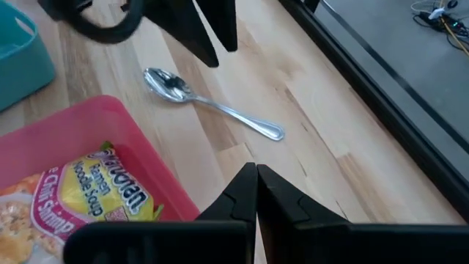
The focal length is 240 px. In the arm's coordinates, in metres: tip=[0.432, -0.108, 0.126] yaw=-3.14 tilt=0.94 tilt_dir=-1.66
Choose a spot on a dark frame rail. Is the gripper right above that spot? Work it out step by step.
Dark frame rail: at (352, 66)
Going straight down, the gripper lands at: (228, 232)
Error right in the picture: about 0.174 m
Error up in the picture: about 0.227 m
Picture right, in the arm's axes = (cos(yaw), sin(yaw)) = (cos(-3.14), sin(-3.14)) = (-1.000, -0.002)
Picture up, in the arm's axes = (-sin(yaw), cos(yaw)) = (0.002, -1.000)
Move = error right * picture right + error up * picture up = 0.174 * (-1.000, -0.002) + 0.227 * (0.002, -1.000) = (-0.174, -0.227) m
New position = tip + move = (0.432, -0.108) + (-0.174, -0.227) = (0.258, -0.335) m
Length of the move = sqrt((-0.174)^2 + (-0.227)^2) = 0.286 m
Lined up (within 0.02 m)? 0.286 >= 0.02, so no
